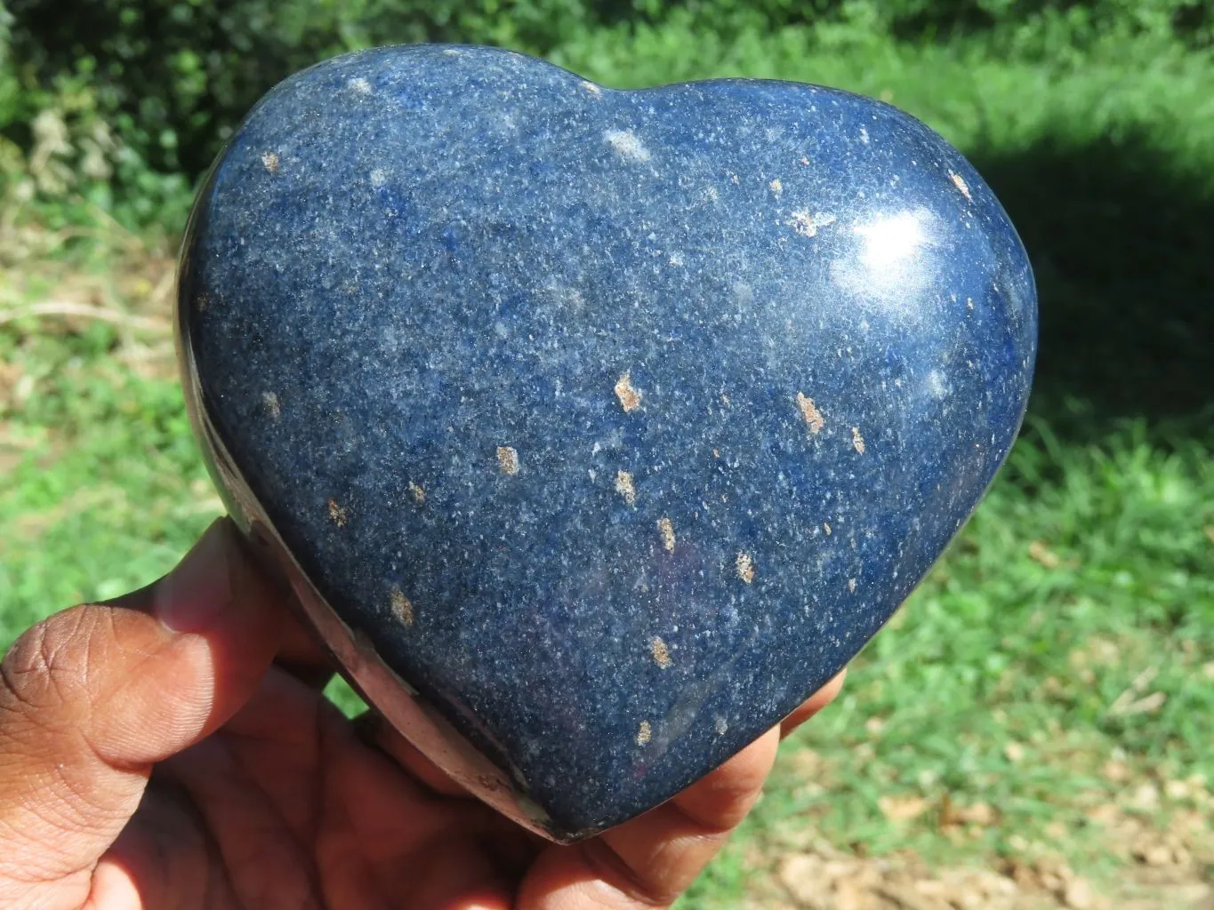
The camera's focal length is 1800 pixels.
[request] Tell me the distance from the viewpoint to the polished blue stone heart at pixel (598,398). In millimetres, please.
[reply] 220 millimetres
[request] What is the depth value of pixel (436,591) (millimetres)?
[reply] 219 millimetres
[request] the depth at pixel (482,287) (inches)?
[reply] 8.6 inches
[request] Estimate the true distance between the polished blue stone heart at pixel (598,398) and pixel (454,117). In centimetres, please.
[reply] 4.0 centimetres
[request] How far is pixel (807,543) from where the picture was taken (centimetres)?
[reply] 22.5 centimetres
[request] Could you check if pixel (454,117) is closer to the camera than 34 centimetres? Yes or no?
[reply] yes
